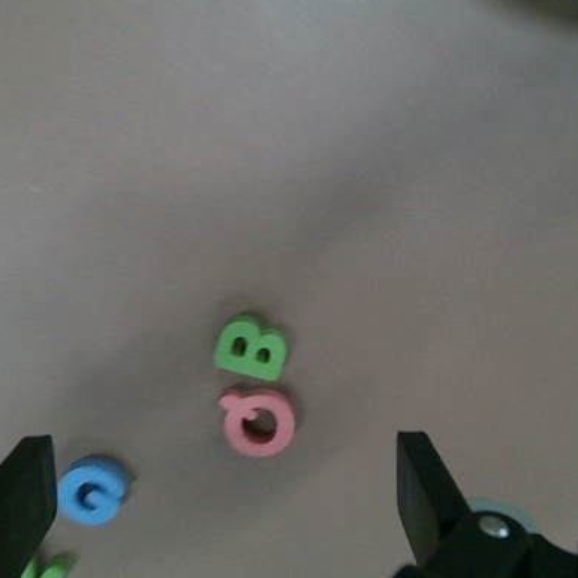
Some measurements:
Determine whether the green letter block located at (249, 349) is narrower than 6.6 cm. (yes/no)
yes
